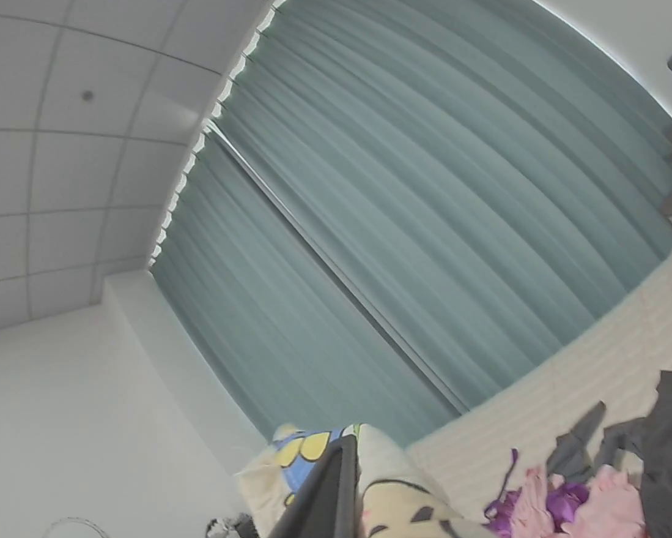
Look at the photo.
From this vantage point, how far off is the spot at (x=375, y=238)? Report lengths in feet.
5.5
Measure the straight-line distance from the spot at (x=513, y=351) to the spot at (x=549, y=518). Report lengths in feet.
3.7
Which lies at the greater depth: the spot at (x=513, y=351) or the spot at (x=549, y=518)?
spot at (x=513, y=351)
Could you work out the distance between the spot at (x=452, y=0) and the spot at (x=412, y=401)? Report lengths in feet.
7.2
How far is the spot at (x=247, y=296) located from the spot at (x=375, y=238)? Report lengths in feet.
3.6
Is it the case that the spot at (x=247, y=296) is closer to the camera than the spot at (x=412, y=401)? Yes or no?
no
Estimate the camera's range to the spot at (x=457, y=13). Report lengths in feet.
4.1
Quick one: depth of the spot at (x=452, y=0)? Report lengths in feet.
4.1
